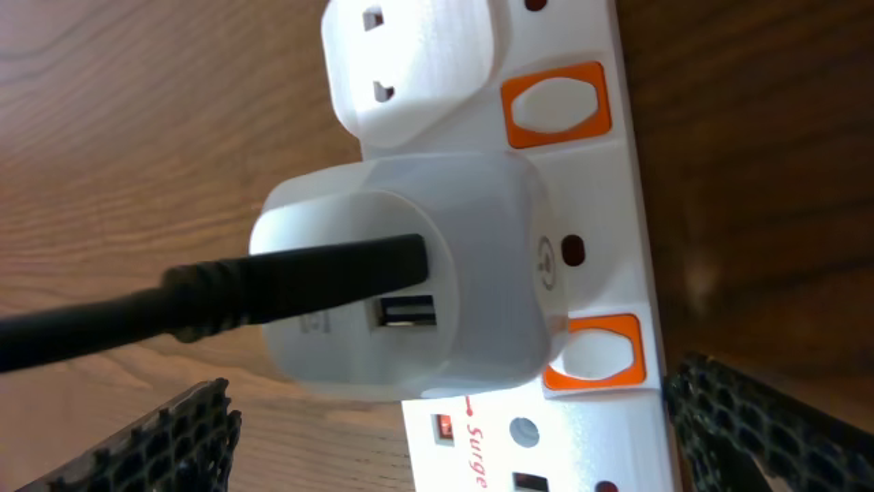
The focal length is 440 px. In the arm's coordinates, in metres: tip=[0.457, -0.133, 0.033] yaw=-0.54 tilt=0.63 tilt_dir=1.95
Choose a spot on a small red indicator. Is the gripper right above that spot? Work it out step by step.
Small red indicator: pixel (440, 427)
Spot straight below the gripper: (464, 382)
Error right in the image: about -0.008 m
Error up in the image: about -0.013 m
Image right, in the arm's axes = (cos(yaw), sin(yaw)) = (cos(-0.54), sin(-0.54)) = (0.858, -0.514)
Image up, in the arm's axes = (-sin(yaw), cos(yaw)) = (0.514, 0.858)
Move = error right * image right + error up * image up = -0.008 * (0.858, -0.514) + (-0.013) * (0.514, 0.858) = (-0.014, -0.007) m
New position = tip + move = (0.457, -0.133) + (-0.014, -0.007) = (0.443, -0.140) m
Length of the move = sqrt((-0.014)^2 + (-0.007)^2) = 0.016 m
Lined up (within 0.02 m)? 0.016 < 0.02, so yes
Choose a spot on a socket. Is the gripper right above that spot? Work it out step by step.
Socket: pixel (615, 233)
Spot straight below the gripper: (464, 382)
Error right in the image: about 0.033 m
Error up in the image: about 0.038 m
Image right, in the arm's axes = (cos(yaw), sin(yaw)) = (cos(-0.54), sin(-0.54)) = (0.858, -0.514)
Image up, in the arm's axes = (-sin(yaw), cos(yaw)) = (0.514, 0.858)
Move = error right * image right + error up * image up = 0.033 * (0.858, -0.514) + 0.038 * (0.514, 0.858) = (0.048, 0.016) m
New position = tip + move = (0.457, -0.133) + (0.048, 0.016) = (0.505, -0.117) m
Length of the move = sqrt(0.048^2 + 0.016^2) = 0.051 m
Lined up (within 0.02 m)? 0.051 >= 0.02, so no
